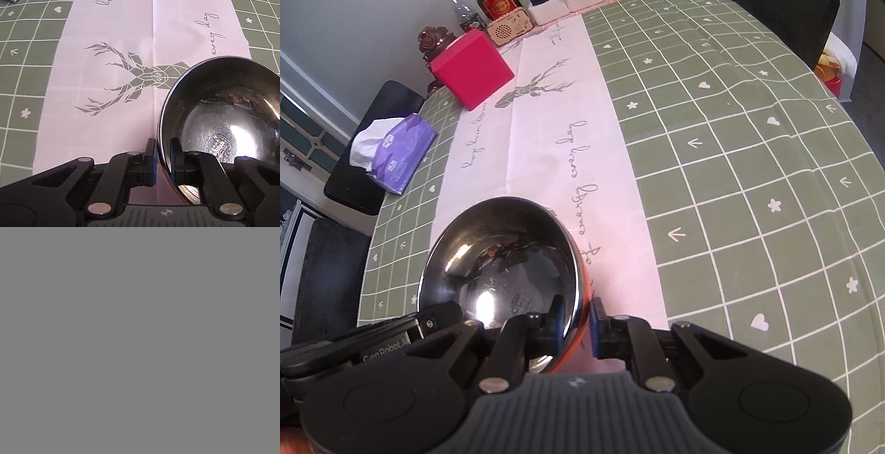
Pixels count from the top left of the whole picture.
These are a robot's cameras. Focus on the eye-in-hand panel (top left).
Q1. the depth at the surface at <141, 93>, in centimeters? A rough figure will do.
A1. 28 centimeters.

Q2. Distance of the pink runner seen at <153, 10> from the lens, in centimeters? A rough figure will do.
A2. 34 centimeters.

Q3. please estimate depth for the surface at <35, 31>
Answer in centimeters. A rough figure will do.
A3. 32 centimeters.

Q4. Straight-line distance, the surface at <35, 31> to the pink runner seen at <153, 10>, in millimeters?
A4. 200 millimeters.

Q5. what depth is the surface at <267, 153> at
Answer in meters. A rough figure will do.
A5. 0.17 meters.

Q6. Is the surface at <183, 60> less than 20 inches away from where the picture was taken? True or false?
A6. True.

